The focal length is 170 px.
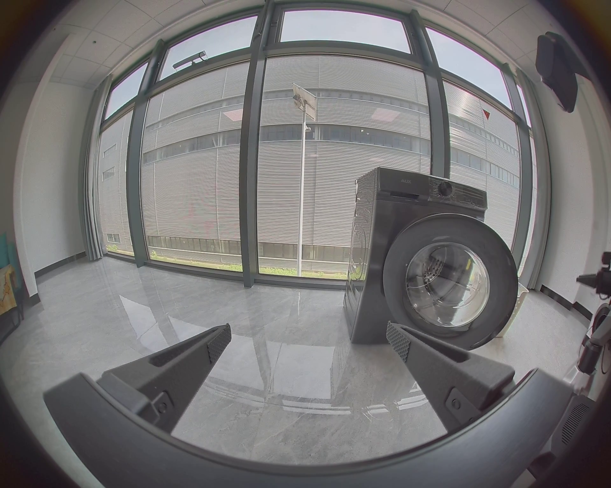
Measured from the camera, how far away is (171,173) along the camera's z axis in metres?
1.214

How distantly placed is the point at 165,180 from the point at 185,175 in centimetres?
26.4

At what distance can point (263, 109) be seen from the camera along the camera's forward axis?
3.465ft

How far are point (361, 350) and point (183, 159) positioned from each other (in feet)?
6.348

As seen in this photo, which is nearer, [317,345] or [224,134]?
[317,345]

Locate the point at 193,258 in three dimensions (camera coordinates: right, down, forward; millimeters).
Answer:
(-1096, 150, 1437)

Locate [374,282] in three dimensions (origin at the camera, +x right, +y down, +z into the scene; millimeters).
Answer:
(283, 160, 636)

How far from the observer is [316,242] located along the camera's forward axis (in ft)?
4.231

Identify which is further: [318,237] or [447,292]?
[318,237]

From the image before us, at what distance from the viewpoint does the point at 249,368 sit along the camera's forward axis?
1.939 ft

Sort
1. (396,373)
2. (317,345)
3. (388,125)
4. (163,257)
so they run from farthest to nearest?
(163,257) → (388,125) → (317,345) → (396,373)

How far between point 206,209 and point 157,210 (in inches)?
25.93

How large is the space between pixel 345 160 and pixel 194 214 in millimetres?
1342

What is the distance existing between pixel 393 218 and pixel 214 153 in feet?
4.499

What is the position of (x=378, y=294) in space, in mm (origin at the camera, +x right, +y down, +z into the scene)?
(311, 216, 650)

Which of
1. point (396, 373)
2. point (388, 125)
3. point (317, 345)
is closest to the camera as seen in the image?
point (396, 373)

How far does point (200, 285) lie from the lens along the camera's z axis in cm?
122.1

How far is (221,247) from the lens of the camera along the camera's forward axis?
4.503 ft

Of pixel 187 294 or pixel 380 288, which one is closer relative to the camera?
pixel 380 288

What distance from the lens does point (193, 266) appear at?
1.457m

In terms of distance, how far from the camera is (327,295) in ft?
3.978

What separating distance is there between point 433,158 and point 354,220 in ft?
3.034

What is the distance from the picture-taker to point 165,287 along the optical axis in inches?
44.20
